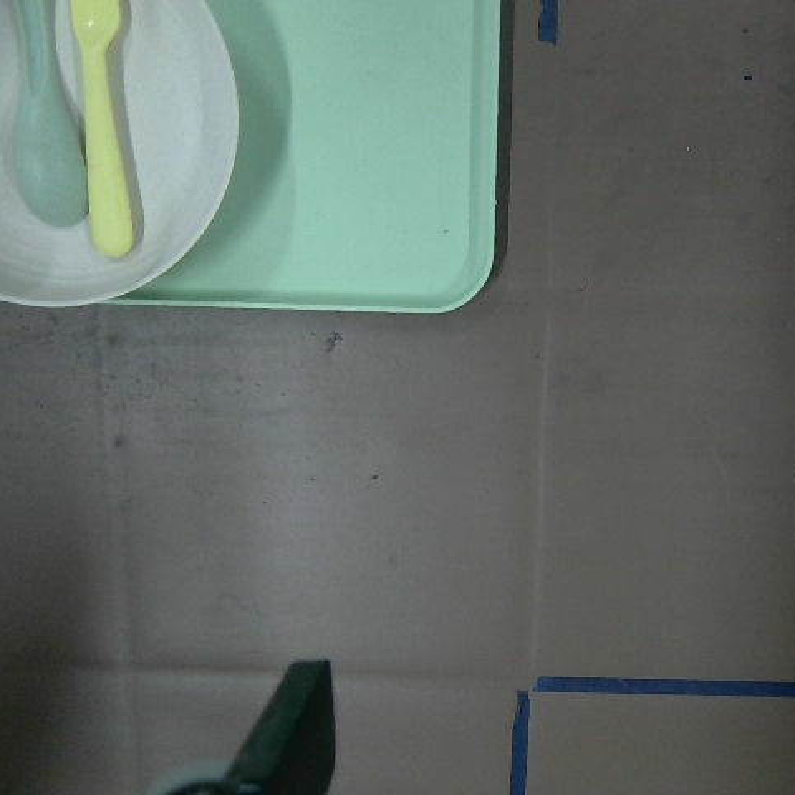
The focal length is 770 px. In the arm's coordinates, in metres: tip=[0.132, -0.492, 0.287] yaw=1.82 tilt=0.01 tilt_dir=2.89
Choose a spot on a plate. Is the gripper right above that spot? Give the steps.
Plate: pixel (176, 86)
Where the gripper would land: (526, 444)
Error right in the image ≈ -0.184 m
Error up in the image ≈ 0.201 m
Image right, in the arm's axes = (cos(yaw), sin(yaw)) = (cos(1.82), sin(1.82)) = (-0.247, 0.969)
Image up, in the arm's axes = (-sin(yaw), cos(yaw)) = (-0.969, -0.247)
Move = error right × image right + error up × image up = -0.184 × (-0.247, 0.969) + 0.201 × (-0.969, -0.247) = (-0.149, -0.228) m
New position = tip + move = (0.132, -0.492) + (-0.149, -0.228) = (-0.017, -0.720) m
Length of the move = √((-0.149)² + (-0.228)²) = 0.272 m
Lined up (within 0.02 m)? 0.272 ≥ 0.02, so no
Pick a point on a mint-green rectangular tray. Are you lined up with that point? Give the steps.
Mint-green rectangular tray: pixel (360, 202)
Where the gripper would land: (526, 444)
Error right in the image ≈ -0.089 m
Error up in the image ≈ 0.138 m
Image right, in the arm's axes = (cos(yaw), sin(yaw)) = (cos(1.82), sin(1.82)) = (-0.247, 0.969)
Image up, in the arm's axes = (-sin(yaw), cos(yaw)) = (-0.969, -0.247)
Move = error right × image right + error up × image up = -0.089 × (-0.247, 0.969) + 0.138 × (-0.969, -0.247) = (-0.112, -0.120) m
New position = tip + move = (0.132, -0.492) + (-0.112, -0.120) = (0.020, -0.612) m
Length of the move = √((-0.112)² + (-0.120)²) = 0.164 m
Lined up (within 0.02 m)? 0.164 ≥ 0.02, so no
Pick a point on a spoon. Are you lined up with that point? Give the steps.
Spoon: pixel (50, 166)
Where the gripper would land: (526, 444)
Error right in the image ≈ -0.256 m
Error up in the image ≈ 0.161 m
Image right, in the arm's axes = (cos(yaw), sin(yaw)) = (cos(1.82), sin(1.82)) = (-0.247, 0.969)
Image up, in the arm's axes = (-sin(yaw), cos(yaw)) = (-0.969, -0.247)
Move = error right × image right + error up × image up = -0.256 × (-0.247, 0.969) + 0.161 × (-0.969, -0.247) = (-0.093, -0.288) m
New position = tip + move = (0.132, -0.492) + (-0.093, -0.288) = (0.039, -0.780) m
Length of the move = √((-0.093)² + (-0.288)²) = 0.303 m
Lined up (within 0.02 m)? 0.303 ≥ 0.02, so no
